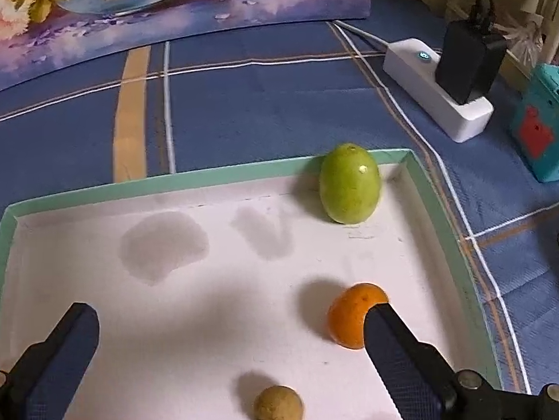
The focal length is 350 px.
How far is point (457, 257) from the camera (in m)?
0.17
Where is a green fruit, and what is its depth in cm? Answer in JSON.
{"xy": [349, 174], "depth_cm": 18.9}
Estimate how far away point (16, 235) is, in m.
0.22
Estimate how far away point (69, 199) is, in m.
0.22
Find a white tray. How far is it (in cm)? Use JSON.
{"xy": [212, 275], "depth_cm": 20.9}
